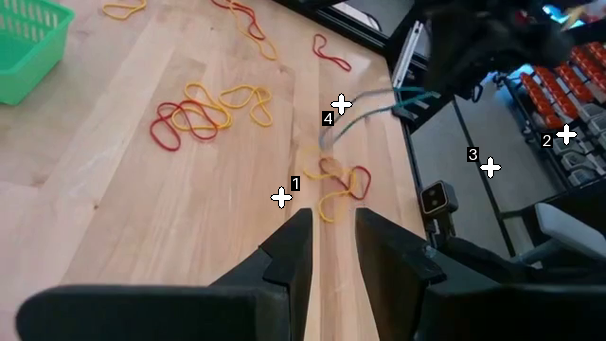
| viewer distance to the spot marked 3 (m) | 2.6 |
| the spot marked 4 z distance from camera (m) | 0.6 |
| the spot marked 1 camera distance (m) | 0.4 |
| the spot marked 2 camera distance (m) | 3.0 |
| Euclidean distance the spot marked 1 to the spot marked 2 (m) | 3.7 |
